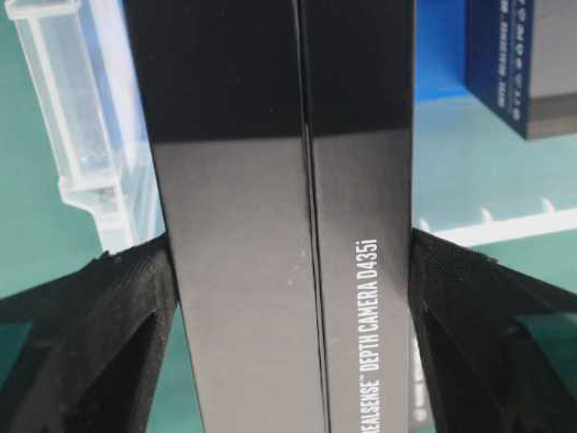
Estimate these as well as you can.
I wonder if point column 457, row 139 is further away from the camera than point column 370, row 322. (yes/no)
yes
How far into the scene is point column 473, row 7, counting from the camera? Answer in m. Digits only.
0.400
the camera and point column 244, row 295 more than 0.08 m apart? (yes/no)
yes
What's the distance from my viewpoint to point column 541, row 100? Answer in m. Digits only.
0.351
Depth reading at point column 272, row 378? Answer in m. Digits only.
0.157
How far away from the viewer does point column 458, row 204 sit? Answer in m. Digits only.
0.350
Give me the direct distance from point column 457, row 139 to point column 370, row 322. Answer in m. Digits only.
0.281
